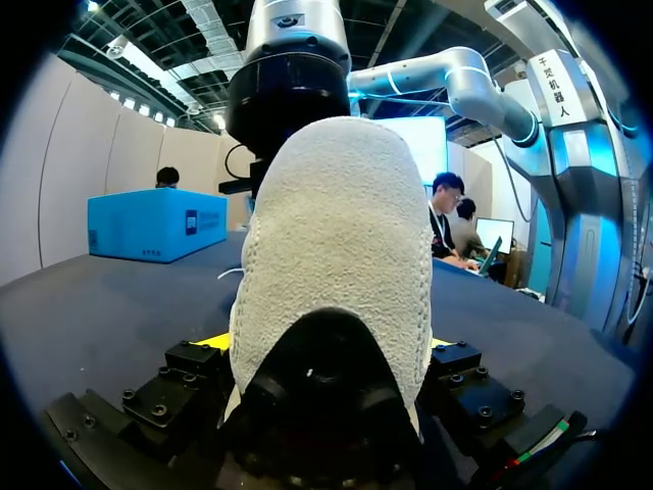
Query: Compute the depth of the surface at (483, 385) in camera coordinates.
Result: 1.8 in or so.
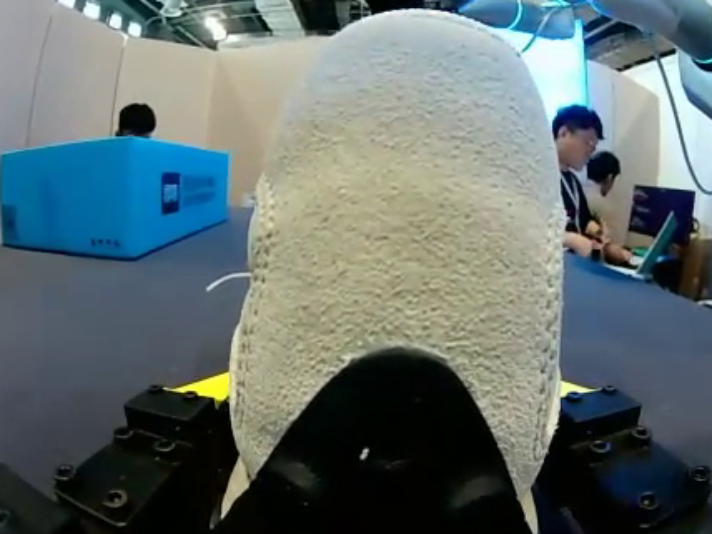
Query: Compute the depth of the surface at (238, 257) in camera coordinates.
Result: 16.2 in or so.
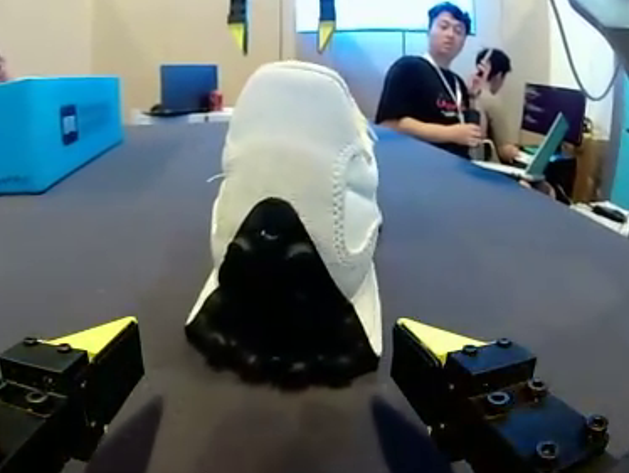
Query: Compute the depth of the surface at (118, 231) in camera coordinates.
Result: 10.4 in or so.
